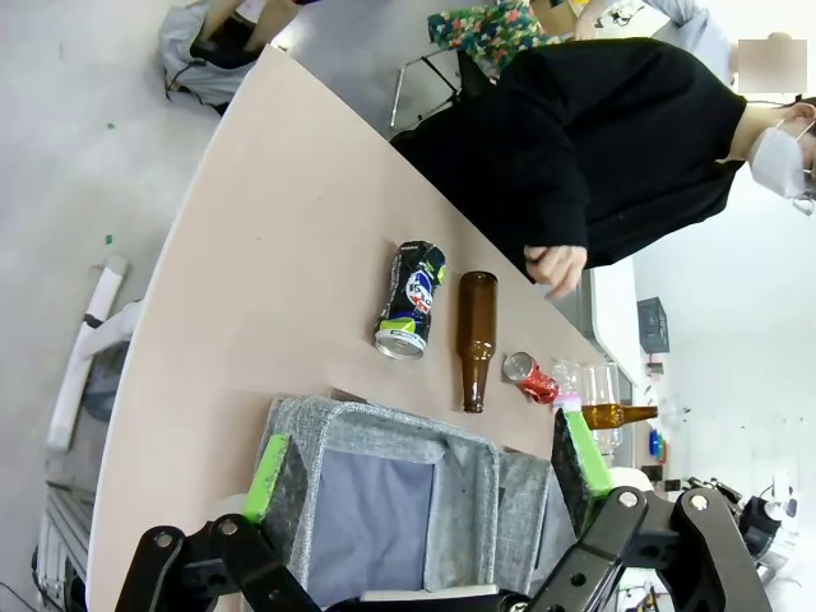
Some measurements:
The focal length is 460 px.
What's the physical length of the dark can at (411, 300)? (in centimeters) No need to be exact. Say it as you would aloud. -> fourteen centimetres
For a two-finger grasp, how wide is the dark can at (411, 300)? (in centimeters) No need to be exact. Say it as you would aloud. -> five centimetres
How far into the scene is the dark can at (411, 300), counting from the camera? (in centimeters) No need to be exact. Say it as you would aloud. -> fifty centimetres
